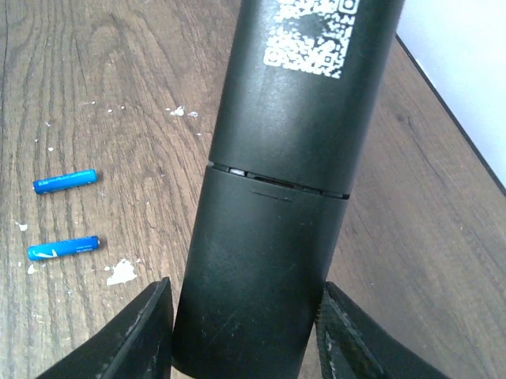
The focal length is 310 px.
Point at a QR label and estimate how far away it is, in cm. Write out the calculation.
Position in the image: (310, 33)
Endpoints: (273, 25), (349, 39)
Size in pixels = sqrt((349 - 273)^2 + (39 - 25)^2) = 77 px
Real size ≈ 1.8 cm
Depth = focal length * real size / size in pixels = 310 * 1.8 / 77 = 7.2 cm
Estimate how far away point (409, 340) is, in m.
0.260
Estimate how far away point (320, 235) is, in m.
0.082
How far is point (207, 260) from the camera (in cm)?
8.3
